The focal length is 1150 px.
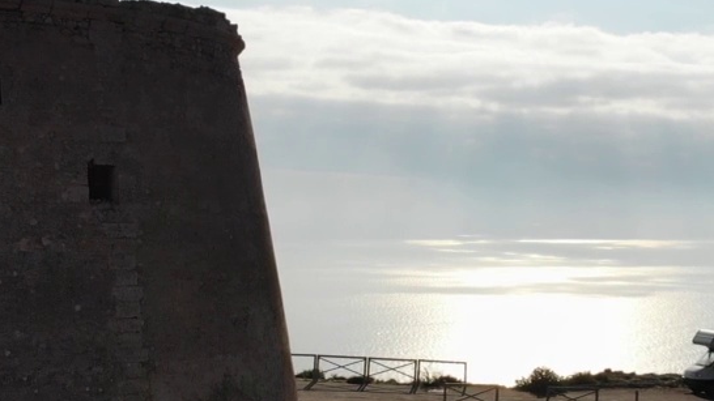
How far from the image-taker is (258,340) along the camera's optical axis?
20.5 meters

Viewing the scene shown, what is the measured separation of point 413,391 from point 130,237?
1519 cm

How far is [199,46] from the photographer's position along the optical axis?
20370 mm

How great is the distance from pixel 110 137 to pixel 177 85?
172 centimetres

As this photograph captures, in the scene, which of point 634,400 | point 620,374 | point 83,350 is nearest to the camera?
point 83,350

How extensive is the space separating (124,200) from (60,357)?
269cm

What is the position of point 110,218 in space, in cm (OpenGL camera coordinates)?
(-380, -31, -1840)

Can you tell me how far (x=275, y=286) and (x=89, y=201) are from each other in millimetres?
4677

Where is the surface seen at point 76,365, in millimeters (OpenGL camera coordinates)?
(-4191, -2496, -17629)

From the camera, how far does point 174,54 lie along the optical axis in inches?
784

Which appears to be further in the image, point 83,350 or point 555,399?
point 555,399

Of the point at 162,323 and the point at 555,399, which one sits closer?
the point at 162,323

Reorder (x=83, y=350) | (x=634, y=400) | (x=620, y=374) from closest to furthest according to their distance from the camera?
1. (x=83, y=350)
2. (x=634, y=400)
3. (x=620, y=374)

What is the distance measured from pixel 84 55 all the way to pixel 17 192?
2491mm

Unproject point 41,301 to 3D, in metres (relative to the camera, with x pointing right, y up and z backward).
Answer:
(-4.65, -1.52, -17.54)

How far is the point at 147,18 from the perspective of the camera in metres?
19.5

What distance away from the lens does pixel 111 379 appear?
58.5ft

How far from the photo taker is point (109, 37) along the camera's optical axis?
750 inches

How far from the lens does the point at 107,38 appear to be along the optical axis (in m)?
19.0

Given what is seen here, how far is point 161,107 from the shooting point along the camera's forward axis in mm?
19503

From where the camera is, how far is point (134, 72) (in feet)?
63.1

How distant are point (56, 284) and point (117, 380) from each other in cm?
171
